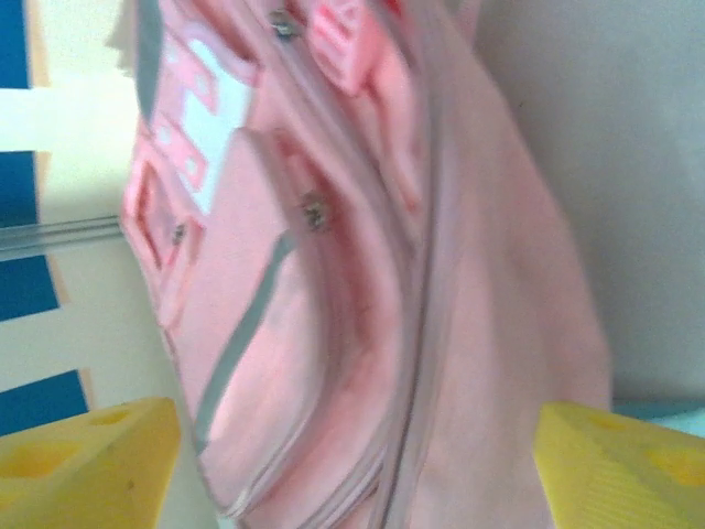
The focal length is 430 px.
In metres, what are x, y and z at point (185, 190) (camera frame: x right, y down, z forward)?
(-0.117, -0.053, 0.306)

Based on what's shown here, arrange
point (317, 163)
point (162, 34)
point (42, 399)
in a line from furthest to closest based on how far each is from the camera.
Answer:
point (42, 399)
point (162, 34)
point (317, 163)

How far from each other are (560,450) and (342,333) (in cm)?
10.1

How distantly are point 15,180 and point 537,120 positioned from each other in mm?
667

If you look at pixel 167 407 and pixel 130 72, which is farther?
pixel 130 72

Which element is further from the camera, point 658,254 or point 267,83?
point 267,83

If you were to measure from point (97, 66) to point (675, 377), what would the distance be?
1.705 feet

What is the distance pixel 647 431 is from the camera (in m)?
0.075

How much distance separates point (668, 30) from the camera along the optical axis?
0.138 meters

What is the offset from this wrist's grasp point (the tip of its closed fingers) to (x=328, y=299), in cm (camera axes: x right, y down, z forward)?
(-1.0, -2.0, 7.8)

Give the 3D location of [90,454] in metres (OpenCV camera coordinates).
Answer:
(-0.040, 0.030, 0.067)

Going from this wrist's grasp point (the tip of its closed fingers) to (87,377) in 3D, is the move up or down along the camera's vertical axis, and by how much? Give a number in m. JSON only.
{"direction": "down", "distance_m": 0.158}

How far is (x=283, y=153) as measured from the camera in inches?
7.67

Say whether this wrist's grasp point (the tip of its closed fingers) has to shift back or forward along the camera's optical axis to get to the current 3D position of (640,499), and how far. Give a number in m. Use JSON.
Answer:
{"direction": "back", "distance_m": 0.032}

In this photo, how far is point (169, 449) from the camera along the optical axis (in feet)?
0.297

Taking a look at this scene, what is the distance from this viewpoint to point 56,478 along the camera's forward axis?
0.060 metres

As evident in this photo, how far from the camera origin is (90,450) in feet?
0.223

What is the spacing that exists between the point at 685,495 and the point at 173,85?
12.33 inches

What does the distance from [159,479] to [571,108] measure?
17.9 cm

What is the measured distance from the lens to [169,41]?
0.259m

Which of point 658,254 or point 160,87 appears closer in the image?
point 658,254

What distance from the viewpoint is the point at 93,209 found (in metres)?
0.741

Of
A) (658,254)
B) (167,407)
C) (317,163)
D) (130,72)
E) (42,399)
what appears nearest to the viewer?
(167,407)

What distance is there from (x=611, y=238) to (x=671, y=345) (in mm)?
43

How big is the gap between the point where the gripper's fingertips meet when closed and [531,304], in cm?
9.3

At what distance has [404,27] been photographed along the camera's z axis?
5.96 inches

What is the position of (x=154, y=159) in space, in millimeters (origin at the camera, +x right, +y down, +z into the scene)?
(-160, -86, 352)
